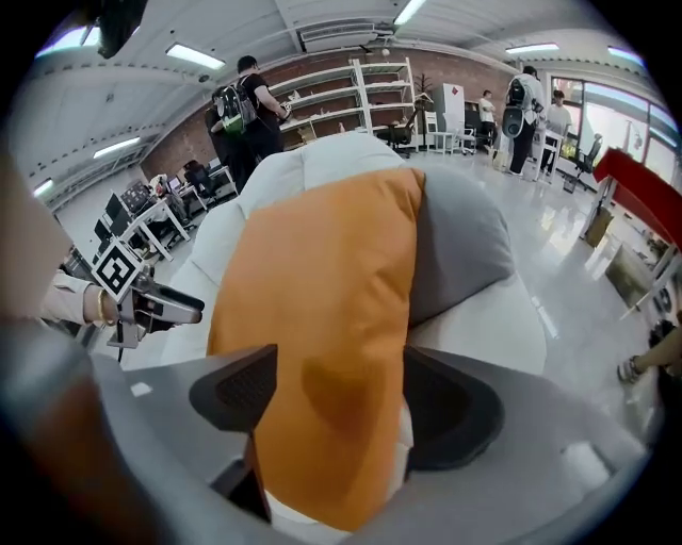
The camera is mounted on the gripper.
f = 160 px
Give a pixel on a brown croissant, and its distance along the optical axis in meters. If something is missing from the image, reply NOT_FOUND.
NOT_FOUND
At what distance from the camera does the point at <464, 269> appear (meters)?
0.204 m
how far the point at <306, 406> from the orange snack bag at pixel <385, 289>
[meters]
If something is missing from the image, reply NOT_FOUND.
NOT_FOUND
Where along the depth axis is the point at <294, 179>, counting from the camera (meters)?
0.357 m
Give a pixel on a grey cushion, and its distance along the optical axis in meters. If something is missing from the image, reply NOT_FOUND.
<458, 245>, 0.203 m
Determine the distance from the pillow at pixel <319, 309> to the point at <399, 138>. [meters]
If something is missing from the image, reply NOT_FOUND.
3.422 m
